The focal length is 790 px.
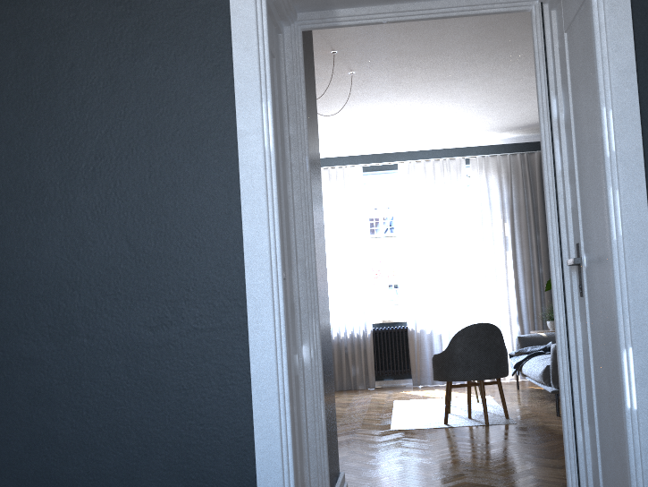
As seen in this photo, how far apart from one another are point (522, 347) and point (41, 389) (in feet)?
22.1

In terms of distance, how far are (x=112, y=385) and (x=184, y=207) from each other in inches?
22.6

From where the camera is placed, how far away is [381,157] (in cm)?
1010

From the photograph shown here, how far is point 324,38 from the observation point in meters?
5.96

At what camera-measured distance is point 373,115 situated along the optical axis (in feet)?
27.5

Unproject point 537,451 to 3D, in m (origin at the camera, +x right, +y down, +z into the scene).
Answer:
(1.36, 1.33, 4.96)

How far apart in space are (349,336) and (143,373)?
748 centimetres

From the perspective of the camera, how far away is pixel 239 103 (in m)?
2.39

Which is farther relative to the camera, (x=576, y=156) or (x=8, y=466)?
(x=576, y=156)

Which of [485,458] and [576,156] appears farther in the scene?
[485,458]

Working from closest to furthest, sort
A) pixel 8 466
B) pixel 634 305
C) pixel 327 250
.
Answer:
pixel 634 305 < pixel 8 466 < pixel 327 250

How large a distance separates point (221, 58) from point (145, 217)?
53 centimetres

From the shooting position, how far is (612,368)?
266cm

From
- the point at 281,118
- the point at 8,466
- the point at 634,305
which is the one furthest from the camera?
the point at 281,118

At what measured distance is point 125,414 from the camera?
7.79 ft

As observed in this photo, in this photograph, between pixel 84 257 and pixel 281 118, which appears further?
pixel 281 118

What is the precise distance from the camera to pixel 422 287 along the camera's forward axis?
31.8 feet

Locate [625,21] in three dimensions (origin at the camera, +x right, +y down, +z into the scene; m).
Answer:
(0.87, -0.64, 2.29)

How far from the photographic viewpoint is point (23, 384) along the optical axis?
7.92 ft

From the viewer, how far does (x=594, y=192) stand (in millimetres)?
2768

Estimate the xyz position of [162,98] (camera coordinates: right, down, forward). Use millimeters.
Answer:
(-489, -437, 2440)

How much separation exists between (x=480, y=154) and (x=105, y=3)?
26.1ft

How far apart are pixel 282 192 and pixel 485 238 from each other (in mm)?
6876
